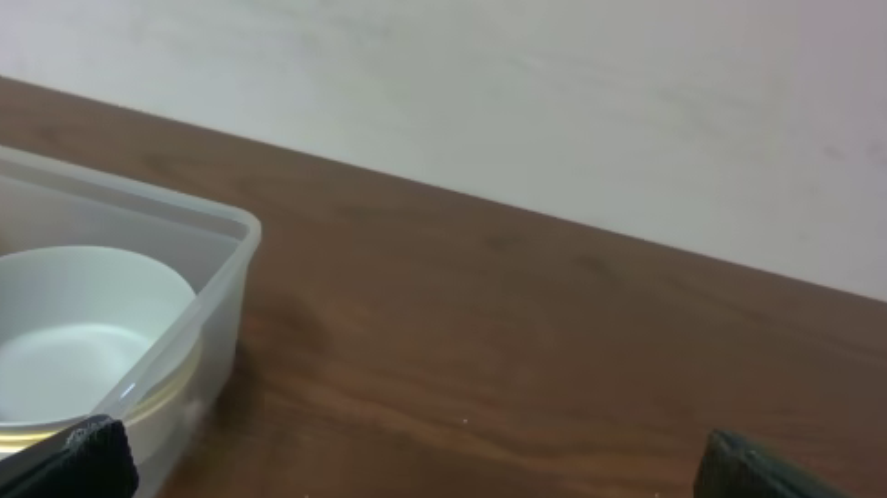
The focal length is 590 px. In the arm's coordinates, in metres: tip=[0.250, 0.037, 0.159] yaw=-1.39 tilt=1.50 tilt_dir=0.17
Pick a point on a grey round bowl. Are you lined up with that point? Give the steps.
Grey round bowl: pixel (15, 343)
Where the gripper would land if lowered straight down: below the picture
Offset right in the picture ≈ -0.180 m
Offset up in the picture ≈ 0.170 m
Picture right, in the arm's axes = (cos(yaw), sin(yaw)) = (cos(-1.39), sin(-1.39)) = (0.180, -0.984)
Picture up, in the arm's axes = (-sin(yaw), cos(yaw)) = (0.984, 0.180)
Move = offset right * picture right + offset up * picture up = -0.180 * (0.180, -0.984) + 0.170 * (0.984, 0.180) = (0.135, 0.208) m
Target = tip + move = (0.250, 0.037) + (0.135, 0.208) = (0.385, 0.245) m
Distance to move = sqrt(0.135^2 + 0.208^2) = 0.248 m
Lined up (within 0.02 m)? 0.248 >= 0.02, so no
